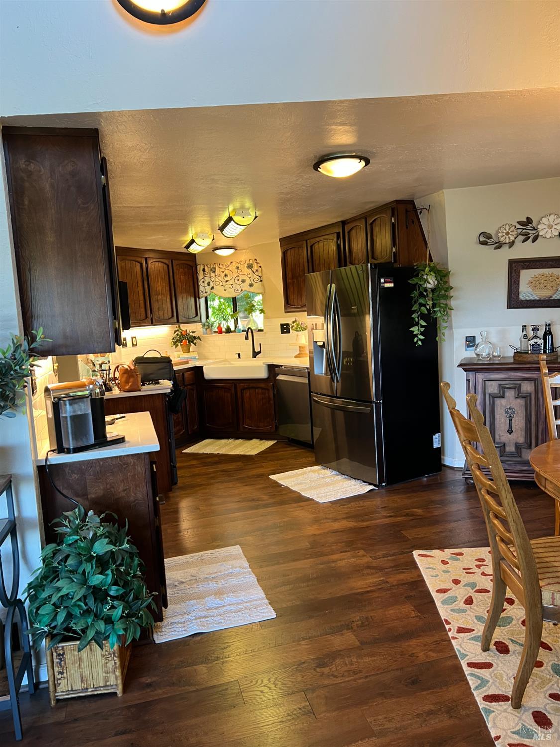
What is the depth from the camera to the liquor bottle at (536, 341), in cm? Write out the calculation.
Edge pixels: (535, 324), (535, 354)
True span across the line of sight ≈ 24.1 cm
Apparent span = 354 - 324 = 30 px
Focal length ≈ 560 px
Distance from the camera = focal length × true span / apparent span = 560 × 24.1 / 30 = 449.9 cm
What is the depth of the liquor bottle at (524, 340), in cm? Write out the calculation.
Edge pixels: (523, 324), (523, 352)
True span across the line of sight ≈ 22.0 cm
Apparent span = 352 - 324 = 28 px
Distance from the camera = focal length × true span / apparent span = 560 × 22.0 / 28 = 440.0 cm
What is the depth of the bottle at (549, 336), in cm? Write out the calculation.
Edge pixels: (546, 322), (549, 354)
True span across the line of sight ≈ 25.8 cm
Apparent span = √((549 - 546)² + (354 - 322)²) = 32 px
Distance from the camera = focal length × true span / apparent span = 560 × 25.8 / 32 = 451.5 cm
